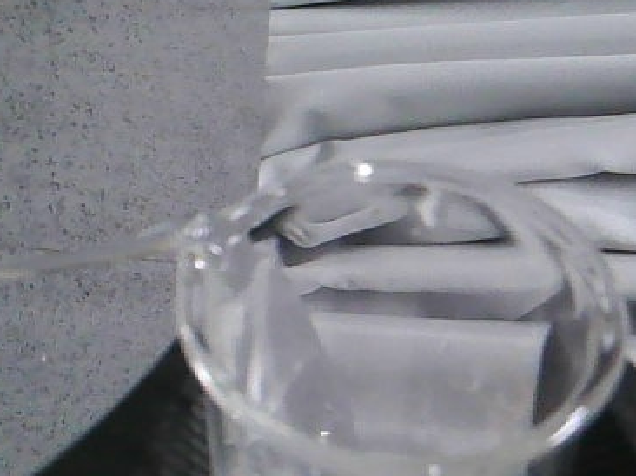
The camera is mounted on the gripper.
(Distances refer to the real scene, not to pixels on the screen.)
| point (459,119) → point (503,242) length | 51.2 centimetres |
| true distance point (306,355) to point (318,306) | 0.6 centimetres |
| depth of point (94,0) | 44.1 centimetres |
| d(point (94,0), point (489,56)) | 27.6 centimetres |
| point (91,165) distance from lens | 44.7 centimetres |
| point (489,56) observed depth | 58.6 centimetres |
